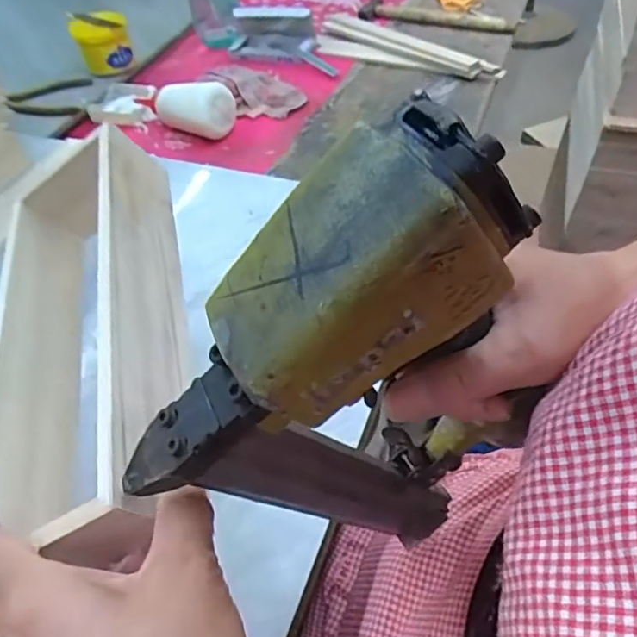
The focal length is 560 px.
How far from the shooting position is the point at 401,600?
34.6cm

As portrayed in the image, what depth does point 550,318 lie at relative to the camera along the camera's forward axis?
0.706 ft

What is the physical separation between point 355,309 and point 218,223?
0.45 metres

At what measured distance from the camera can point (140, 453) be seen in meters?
0.21

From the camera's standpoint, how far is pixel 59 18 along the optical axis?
89.2 cm

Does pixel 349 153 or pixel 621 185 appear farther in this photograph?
pixel 621 185

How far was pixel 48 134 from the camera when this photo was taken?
0.74 meters

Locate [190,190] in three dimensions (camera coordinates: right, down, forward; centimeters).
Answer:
(-13.7, -13.8, 60.3)

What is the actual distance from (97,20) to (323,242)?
2.722 ft

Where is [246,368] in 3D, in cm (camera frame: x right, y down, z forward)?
(-2.3, 1.6, 17.4)

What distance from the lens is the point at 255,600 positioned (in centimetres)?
33.8

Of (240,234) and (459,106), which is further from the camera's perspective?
(459,106)

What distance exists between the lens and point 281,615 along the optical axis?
33.3 centimetres

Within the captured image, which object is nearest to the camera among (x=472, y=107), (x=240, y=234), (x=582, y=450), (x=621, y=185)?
(x=582, y=450)

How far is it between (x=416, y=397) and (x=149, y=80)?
2.552 feet

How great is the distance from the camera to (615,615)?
5.64 inches

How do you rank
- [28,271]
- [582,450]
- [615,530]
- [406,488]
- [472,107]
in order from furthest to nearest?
[472,107] → [28,271] → [406,488] → [582,450] → [615,530]

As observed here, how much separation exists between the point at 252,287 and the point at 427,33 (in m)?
0.86

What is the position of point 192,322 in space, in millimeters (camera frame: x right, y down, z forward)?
(-111, 4, 495)

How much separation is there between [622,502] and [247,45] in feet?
2.99

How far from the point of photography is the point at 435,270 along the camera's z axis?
16.4cm

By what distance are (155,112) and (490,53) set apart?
480mm

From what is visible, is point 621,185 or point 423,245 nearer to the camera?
point 423,245
